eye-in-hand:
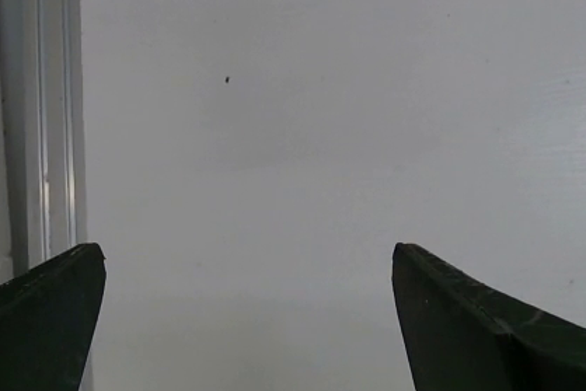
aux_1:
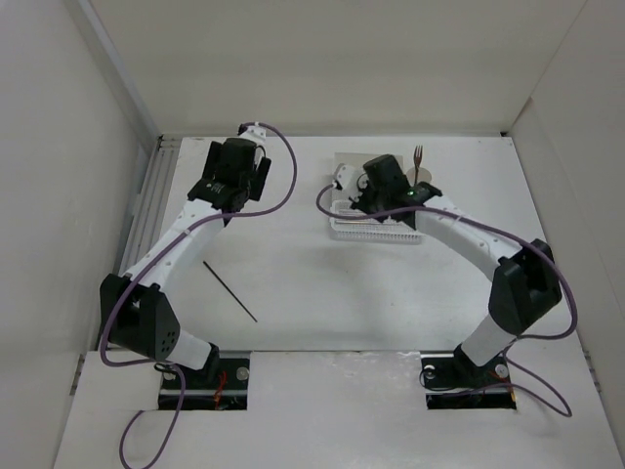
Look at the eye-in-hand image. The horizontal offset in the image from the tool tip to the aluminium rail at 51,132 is 18.0 centimetres left.
